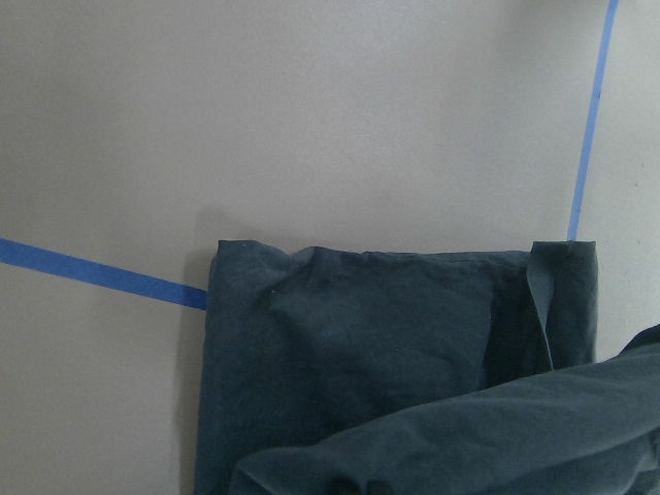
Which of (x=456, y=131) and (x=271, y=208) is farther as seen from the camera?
(x=456, y=131)

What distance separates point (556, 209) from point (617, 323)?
0.118 m

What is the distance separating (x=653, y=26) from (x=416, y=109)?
0.293m

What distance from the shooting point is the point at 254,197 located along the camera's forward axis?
0.260 meters

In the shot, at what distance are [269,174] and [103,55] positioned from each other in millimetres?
97

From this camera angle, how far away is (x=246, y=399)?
0.806 feet

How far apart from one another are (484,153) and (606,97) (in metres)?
0.153

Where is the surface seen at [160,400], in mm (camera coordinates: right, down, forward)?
(-84, 74, 236)

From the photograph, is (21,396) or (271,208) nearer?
(21,396)

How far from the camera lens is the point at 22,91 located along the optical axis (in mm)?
211

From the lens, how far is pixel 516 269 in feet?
1.100

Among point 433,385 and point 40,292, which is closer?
point 40,292

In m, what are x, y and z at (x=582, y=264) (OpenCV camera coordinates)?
(0.165, 0.009, 0.314)

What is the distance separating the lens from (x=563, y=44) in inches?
14.80

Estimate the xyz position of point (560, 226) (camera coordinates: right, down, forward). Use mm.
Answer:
(177, -18, 369)

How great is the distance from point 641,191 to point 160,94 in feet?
1.317

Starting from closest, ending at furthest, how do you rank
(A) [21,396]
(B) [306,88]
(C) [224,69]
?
(A) [21,396], (C) [224,69], (B) [306,88]

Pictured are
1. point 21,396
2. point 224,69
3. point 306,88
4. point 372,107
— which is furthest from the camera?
point 372,107

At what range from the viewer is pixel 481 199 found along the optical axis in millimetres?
334

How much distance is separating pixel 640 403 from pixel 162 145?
28.5 centimetres

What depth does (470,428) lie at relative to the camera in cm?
22.2

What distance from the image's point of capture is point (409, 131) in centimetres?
30.7

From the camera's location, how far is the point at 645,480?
0.892 feet
